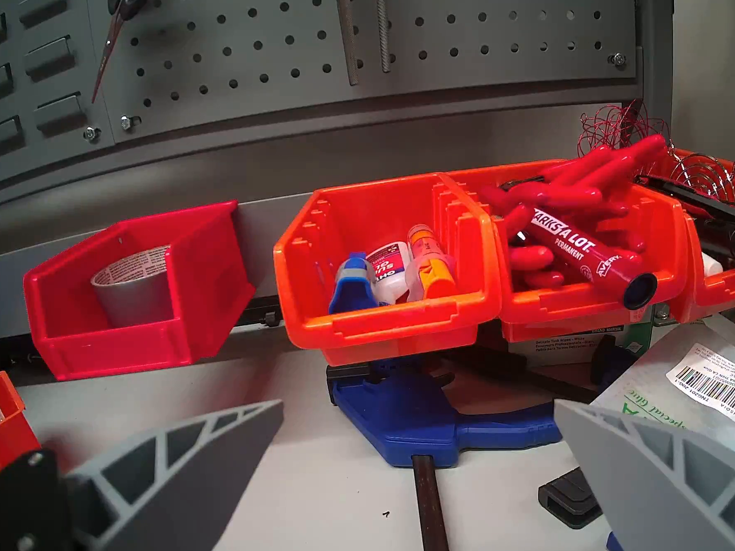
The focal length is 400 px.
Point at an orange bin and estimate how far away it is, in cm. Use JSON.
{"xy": [386, 203], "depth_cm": 31.8}
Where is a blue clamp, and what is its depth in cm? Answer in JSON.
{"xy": [397, 405], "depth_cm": 27.7}
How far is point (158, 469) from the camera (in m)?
0.067
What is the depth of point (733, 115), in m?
0.463
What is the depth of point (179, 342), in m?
0.214
